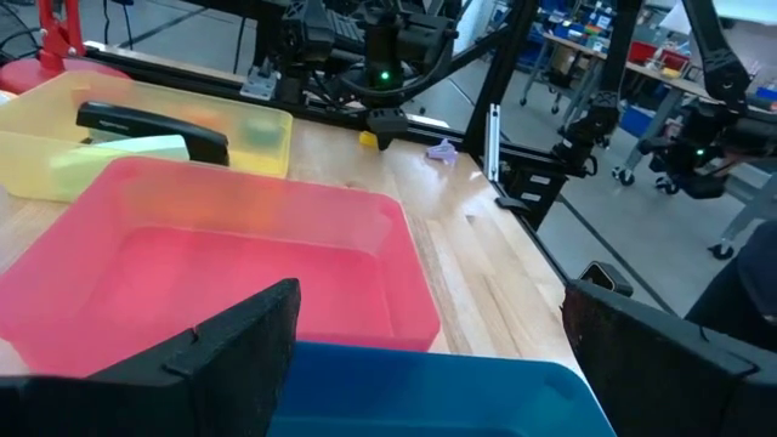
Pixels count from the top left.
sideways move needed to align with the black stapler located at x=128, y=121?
left 29.5 cm

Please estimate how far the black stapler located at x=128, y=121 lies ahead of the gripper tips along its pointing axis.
33.3 cm

